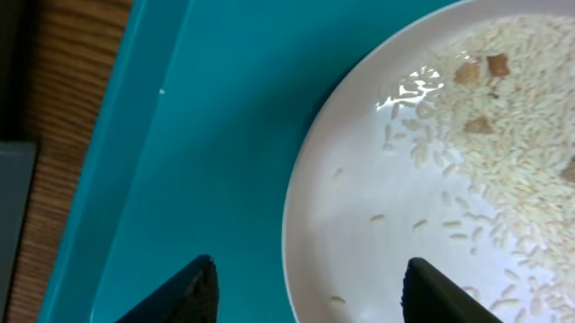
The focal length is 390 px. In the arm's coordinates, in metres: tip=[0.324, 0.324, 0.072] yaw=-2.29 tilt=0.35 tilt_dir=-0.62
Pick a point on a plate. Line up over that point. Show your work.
Plate: at (369, 219)
Where the gripper would land: (315, 205)
Error right in the image ≈ 0.022 m
Error up in the image ≈ -0.006 m
Image right, in the arm's axes = (cos(yaw), sin(yaw)) = (cos(-2.29), sin(-2.29)) = (-0.659, -0.752)
Image up, in the arm's axes = (-sin(yaw), cos(yaw)) = (0.752, -0.659)
Move = error right · image right + error up · image up = 0.022 · (-0.659, -0.752) + (-0.006) · (0.752, -0.659) = (-0.019, -0.013) m
New position = tip + move = (0.324, 0.324) + (-0.019, -0.013) = (0.305, 0.311) m
Distance to move = √((-0.019)² + (-0.013)²) = 0.023 m
Already lined up (within 0.02 m)? 0.023 ≥ 0.02, so no
